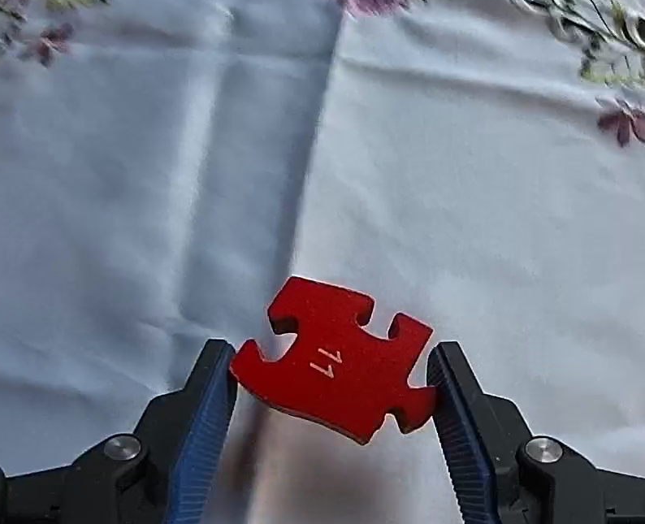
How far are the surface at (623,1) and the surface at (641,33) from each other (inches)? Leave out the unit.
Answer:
1.1
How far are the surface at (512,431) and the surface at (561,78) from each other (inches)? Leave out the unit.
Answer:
6.7
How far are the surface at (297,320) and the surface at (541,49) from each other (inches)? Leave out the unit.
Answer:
6.9
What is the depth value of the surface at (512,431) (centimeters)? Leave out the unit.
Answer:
8.4
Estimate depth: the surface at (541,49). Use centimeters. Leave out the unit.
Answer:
19.8
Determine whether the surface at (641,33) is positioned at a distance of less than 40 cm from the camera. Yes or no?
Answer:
Yes
